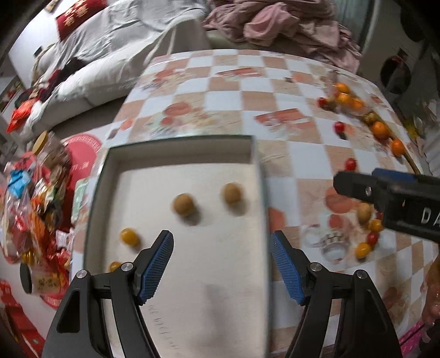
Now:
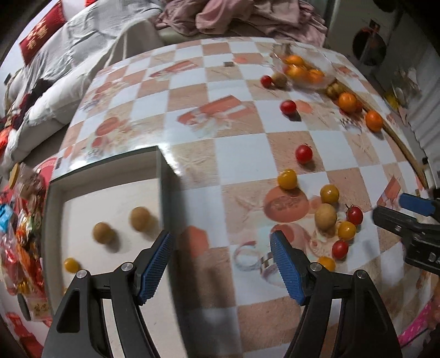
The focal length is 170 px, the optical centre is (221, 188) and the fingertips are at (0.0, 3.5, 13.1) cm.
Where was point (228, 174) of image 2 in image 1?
[299, 170]
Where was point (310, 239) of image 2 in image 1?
[352, 229]
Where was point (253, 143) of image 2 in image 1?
[316, 150]
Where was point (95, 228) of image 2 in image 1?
[178, 198]
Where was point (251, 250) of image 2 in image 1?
[315, 231]
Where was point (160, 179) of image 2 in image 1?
[260, 162]
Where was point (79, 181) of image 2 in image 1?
[146, 154]
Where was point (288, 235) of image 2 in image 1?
[339, 223]
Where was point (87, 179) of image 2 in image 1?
[157, 153]
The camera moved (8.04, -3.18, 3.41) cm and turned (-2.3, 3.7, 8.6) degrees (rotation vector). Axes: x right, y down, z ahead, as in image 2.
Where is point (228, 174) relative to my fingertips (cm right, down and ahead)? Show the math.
Same point in image 1: (299, 170)
Lens distortion: too large to triangulate
Depth by eye ≈ 18.6 cm
Right of the camera = (x − centre x) × depth ÷ focal length = (228 − 221) × 18.6 ÷ 170 = 0.8 cm
Down from the camera = (y − centre y) × depth ÷ focal length = (174 − 188) × 18.6 ÷ 170 = -1.5 cm
Offset = (right, down, depth) − fingertips = (0.8, -1.5, 18.6) − (0.0, 3.5, 13.1) = (0.8, -5.0, 5.5) cm
Is that point where the fingertips would close? no
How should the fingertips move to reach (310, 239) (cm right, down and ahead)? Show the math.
Same point in image 1: (352, 229)
Lens distortion: noticeable, but triangulation still works here
Corrected for the turn = (352, 229) rotated by (2.3, -3.7, -8.6) degrees = (338, 202)
Parallax in y = 202 − 239 = -37 px
Pixels from centre = 202 − 188 = 14 px
Depth = (focal length × move down − pixels from centre × move ahead) ÷ parallax = (170 × (-3.18) − 14 × 3.41) ÷ (-37) = (-540.6 − 47.74) ÷ (-37) = -588.34 ÷ (-37) = 15.9 cm
Right of the camera ≈ 9.5 cm
Down from the camera ≈ 5.6 cm
Offset = (right, down, depth) − fingertips = (9.5, 5.6, 15.9) − (0.0, 3.5, 13.1) = (9.5, 2.1, 2.8) cm
Is that point where the fingertips would close? no
